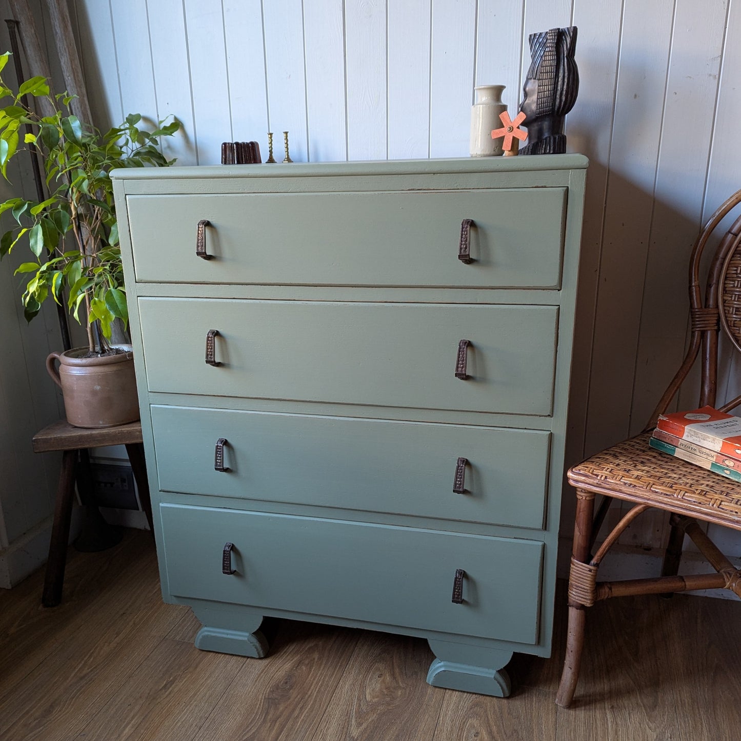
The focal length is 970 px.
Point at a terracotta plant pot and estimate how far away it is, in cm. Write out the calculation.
Position in the image: (96, 387)
Opposite edges: (47, 357), (138, 414)
Apparent size = √((138 − 47)² + (414 − 357)²) = 107 px
Real size ≈ 21.2 cm
Depth = focal length × real size ÷ apparent size = 970 × 21.2 ÷ 107 = 192.2 cm
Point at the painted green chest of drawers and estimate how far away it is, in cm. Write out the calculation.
Position in the image: (359, 396)
Opposite edges: (306, 166), (429, 681)
Apparent size = √((429 − 306)² + (681 − 166)²) = 529 px
Real size ≈ 89.5 cm
Depth = focal length × real size ÷ apparent size = 970 × 89.5 ÷ 529 = 164.1 cm
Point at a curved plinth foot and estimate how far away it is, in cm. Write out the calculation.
Position in the image: (469, 668)
Opposite edges: (434, 661), (508, 677)
Apparent size = √((508 − 434)² + (677 − 661)²) = 76 px
Real size ≈ 13.7 cm
Depth = focal length × real size ÷ apparent size = 970 × 13.7 ÷ 76 = 174.9 cm
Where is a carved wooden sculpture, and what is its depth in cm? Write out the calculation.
Position in the image: (549, 89)
Opposite edges: (542, 153), (556, 29)
Apparent size = √((556 − 542)² + (153 − 29)²) = 125 px
Real size ≈ 21.5 cm
Depth = focal length × real size ÷ apparent size = 970 × 21.5 ÷ 125 = 166.8 cm
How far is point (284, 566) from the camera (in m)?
1.76
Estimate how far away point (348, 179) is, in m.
1.55
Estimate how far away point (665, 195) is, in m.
1.82
